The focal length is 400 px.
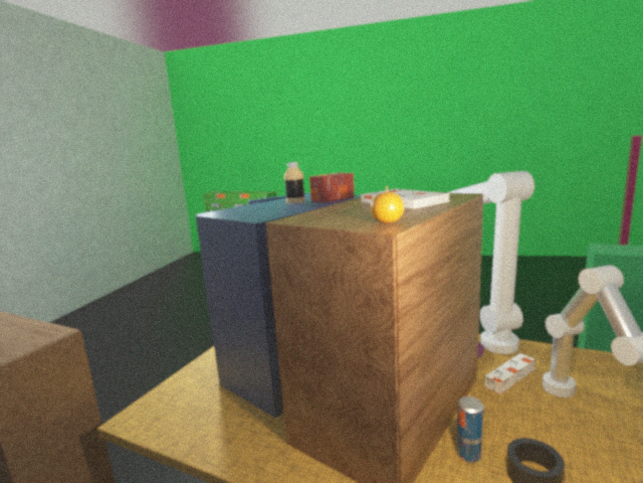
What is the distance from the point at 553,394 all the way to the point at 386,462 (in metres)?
0.581

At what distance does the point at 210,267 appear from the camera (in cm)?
110.1

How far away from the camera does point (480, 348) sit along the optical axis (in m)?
1.297

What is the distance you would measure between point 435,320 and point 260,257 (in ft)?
1.390

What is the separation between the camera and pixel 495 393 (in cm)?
109.5

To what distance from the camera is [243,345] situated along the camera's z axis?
3.537 ft

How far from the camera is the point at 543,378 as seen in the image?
1.148m

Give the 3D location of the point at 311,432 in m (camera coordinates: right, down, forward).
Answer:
(-0.022, 0.429, 0.892)

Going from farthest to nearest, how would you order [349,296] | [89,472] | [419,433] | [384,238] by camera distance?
[89,472] > [419,433] > [349,296] > [384,238]

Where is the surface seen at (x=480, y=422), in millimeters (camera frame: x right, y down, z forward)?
(340, 385, 847)

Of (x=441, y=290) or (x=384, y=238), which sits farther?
(x=441, y=290)

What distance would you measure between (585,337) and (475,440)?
4.953 ft

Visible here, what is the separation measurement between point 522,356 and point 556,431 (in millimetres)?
278

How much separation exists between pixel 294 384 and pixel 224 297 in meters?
0.332

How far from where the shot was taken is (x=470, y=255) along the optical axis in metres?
0.993

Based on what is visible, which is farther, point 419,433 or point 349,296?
point 419,433

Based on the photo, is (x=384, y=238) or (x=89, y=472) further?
(x=89, y=472)

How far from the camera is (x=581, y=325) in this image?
1.025m

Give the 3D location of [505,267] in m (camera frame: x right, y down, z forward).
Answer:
(0.574, 0.080, 1.232)

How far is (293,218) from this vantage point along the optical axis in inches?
33.64

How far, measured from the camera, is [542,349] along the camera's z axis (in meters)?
1.299

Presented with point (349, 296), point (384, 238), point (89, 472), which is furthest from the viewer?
point (89, 472)

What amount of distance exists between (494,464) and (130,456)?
64.42 inches
